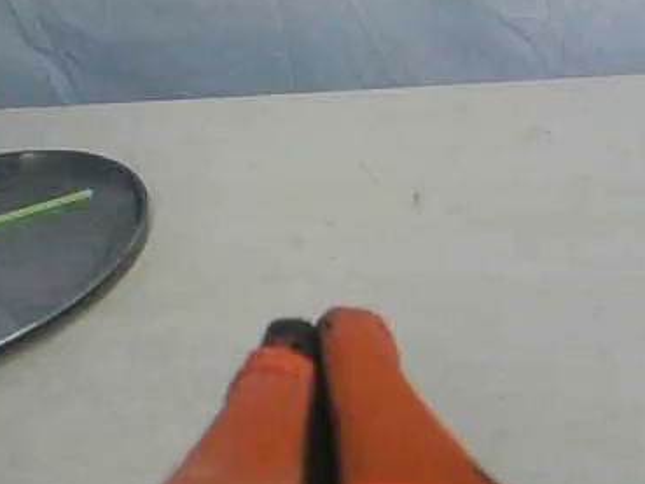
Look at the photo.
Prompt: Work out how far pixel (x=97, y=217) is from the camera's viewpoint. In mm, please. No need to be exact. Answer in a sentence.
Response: Pixel (x=97, y=217) lies at roughly 583 millimeters from the camera.

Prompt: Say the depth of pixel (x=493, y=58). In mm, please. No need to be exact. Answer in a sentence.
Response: By my estimate, pixel (x=493, y=58) is 795 millimeters from the camera.

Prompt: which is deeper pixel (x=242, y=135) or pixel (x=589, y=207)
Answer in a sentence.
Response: Of pixel (x=242, y=135) and pixel (x=589, y=207), the camera is farther from pixel (x=242, y=135).

